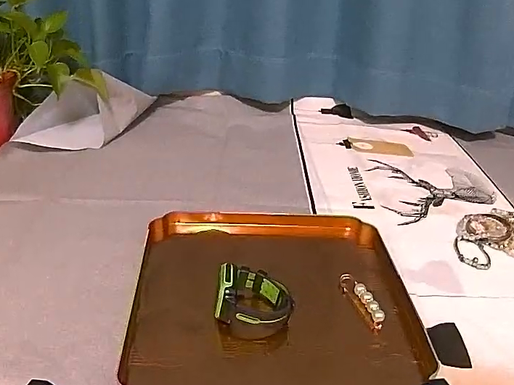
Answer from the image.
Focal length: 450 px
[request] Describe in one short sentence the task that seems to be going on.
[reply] The gripper seems to be picking up or placing small accessories on a tray.
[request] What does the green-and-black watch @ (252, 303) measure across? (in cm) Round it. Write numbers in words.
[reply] Seven centimetres.
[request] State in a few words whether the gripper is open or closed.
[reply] Open, jaws wide apart
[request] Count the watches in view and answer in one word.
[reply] One
